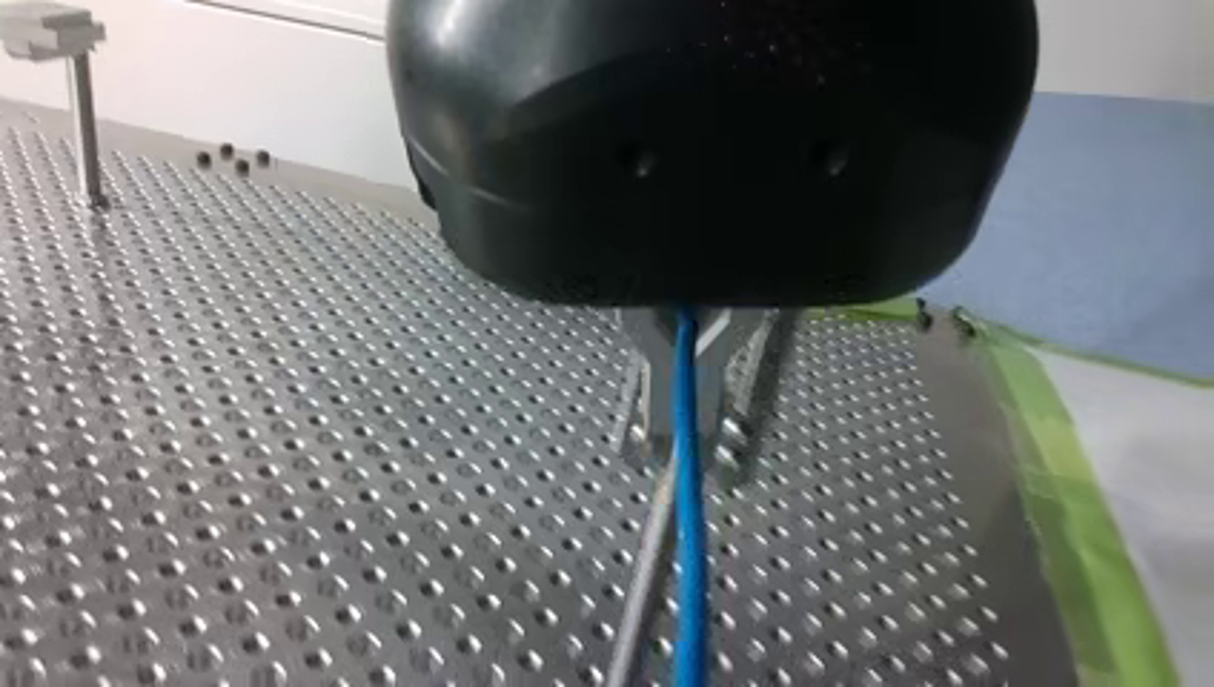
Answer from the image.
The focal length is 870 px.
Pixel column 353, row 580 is zero centimetres above the table.
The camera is twenty-one centimetres above the table.
